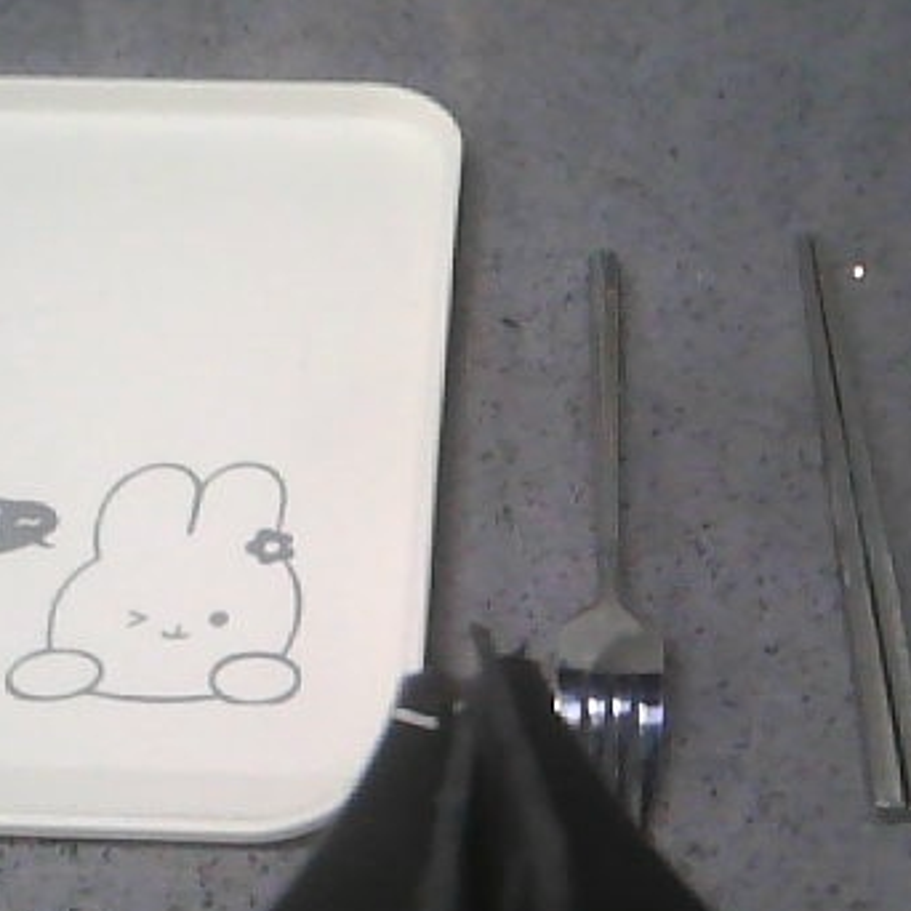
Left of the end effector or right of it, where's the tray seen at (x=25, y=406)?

That's left.

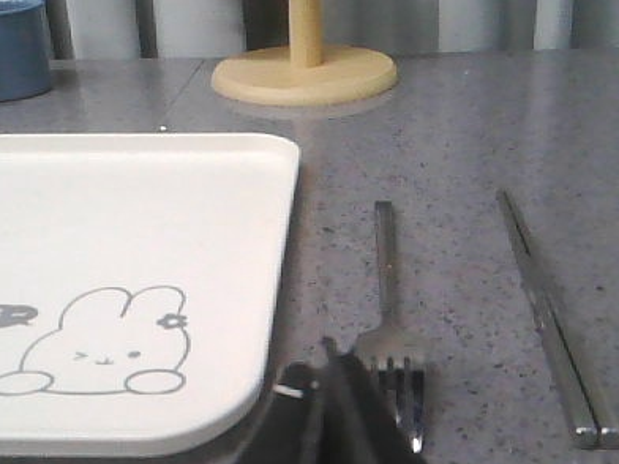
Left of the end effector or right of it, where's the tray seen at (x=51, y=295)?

That's left.

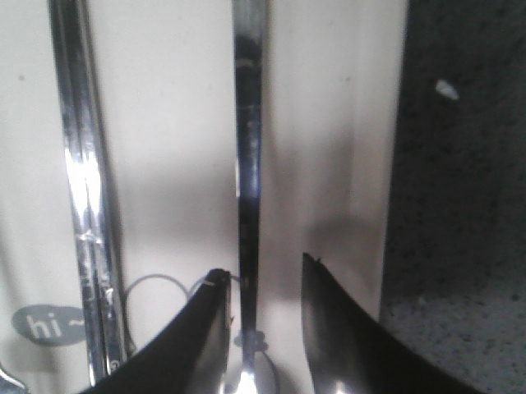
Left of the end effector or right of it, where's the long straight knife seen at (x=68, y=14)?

That's left.

